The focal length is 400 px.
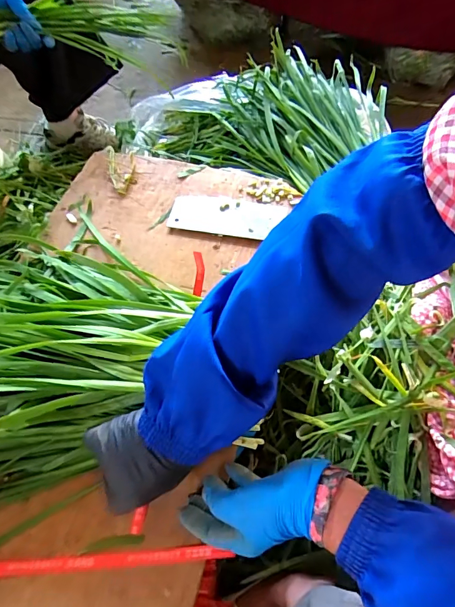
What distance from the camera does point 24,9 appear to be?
642 mm

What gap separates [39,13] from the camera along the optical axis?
0.656 meters

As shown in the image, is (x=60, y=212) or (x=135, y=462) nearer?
(x=135, y=462)

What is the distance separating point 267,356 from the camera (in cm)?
31.9

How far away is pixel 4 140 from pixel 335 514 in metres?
1.237

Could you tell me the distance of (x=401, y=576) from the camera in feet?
0.789

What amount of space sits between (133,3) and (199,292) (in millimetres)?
1476

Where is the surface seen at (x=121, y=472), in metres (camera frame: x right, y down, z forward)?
(-0.089, 0.146, 0.364)

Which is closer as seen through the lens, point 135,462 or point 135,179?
point 135,462

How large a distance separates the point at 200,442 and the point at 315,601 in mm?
257

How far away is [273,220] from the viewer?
1.919ft

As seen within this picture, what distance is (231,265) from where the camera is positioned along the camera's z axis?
562 mm

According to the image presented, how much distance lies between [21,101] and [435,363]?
4.048ft

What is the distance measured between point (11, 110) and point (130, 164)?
0.751 metres

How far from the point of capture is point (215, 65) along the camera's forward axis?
1370 mm

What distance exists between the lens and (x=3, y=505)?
0.435 meters

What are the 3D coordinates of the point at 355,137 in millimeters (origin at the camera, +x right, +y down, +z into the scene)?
(241, -313, 706)

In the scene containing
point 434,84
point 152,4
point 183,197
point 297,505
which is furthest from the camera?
point 152,4

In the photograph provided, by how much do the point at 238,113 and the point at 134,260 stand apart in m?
0.431

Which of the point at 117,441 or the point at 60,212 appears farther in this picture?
the point at 60,212

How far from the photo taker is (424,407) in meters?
0.452

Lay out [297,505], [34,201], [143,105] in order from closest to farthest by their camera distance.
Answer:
[297,505] < [34,201] < [143,105]

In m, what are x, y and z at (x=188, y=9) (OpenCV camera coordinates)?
(-0.126, -0.996, 1.322)
